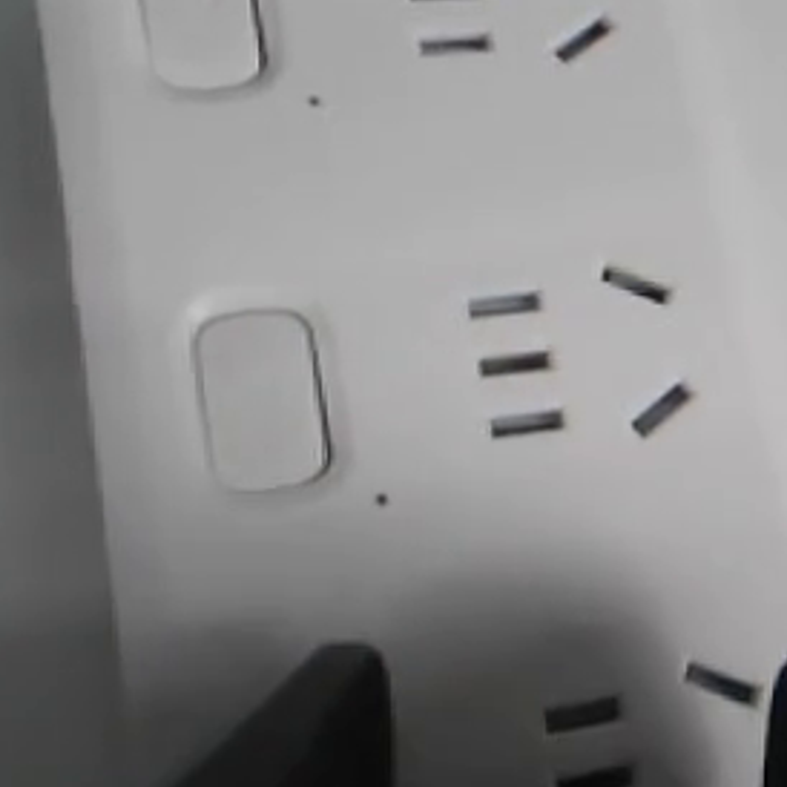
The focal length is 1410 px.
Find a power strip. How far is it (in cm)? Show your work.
Pixel: (420, 371)
Edges: (107, 518), (759, 436)
Size in the image = sqrt((759 - 107)^2 + (518 - 436)^2) = 657 px
Physical size ≈ 6.4 cm
Depth = focal length * physical size / size in the image = 1410 * 6.4 / 657 = 13.7 cm
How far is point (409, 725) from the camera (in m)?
0.131
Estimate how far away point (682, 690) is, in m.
0.137
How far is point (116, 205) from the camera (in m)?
0.138
